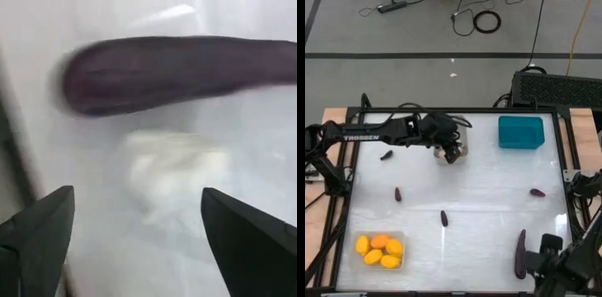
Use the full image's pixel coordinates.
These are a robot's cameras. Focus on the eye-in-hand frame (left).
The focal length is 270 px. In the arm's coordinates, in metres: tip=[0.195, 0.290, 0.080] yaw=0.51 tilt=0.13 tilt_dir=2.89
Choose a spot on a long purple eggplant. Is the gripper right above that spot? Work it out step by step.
Long purple eggplant: at (204, 70)
Where the gripper would land: (140, 147)
Error right in the image ~ 0.033 m
Error up in the image ~ 0.050 m
Image right, in the arm's axes = (cos(yaw), sin(yaw)) = (cos(0.51), sin(0.51)) = (0.873, 0.488)
Image up, in the arm's axes = (-sin(yaw), cos(yaw)) = (-0.488, 0.873)
Move = error right * image right + error up * image up = 0.033 * (0.873, 0.488) + 0.050 * (-0.488, 0.873) = (0.004, 0.060) m
Target = tip + move = (0.195, 0.290) + (0.004, 0.060) = (0.199, 0.350) m
Distance to move = sqrt(0.004**2 + 0.060**2) = 0.060 m
Lined up (within 0.02 m)? 0.060 >= 0.02, so no
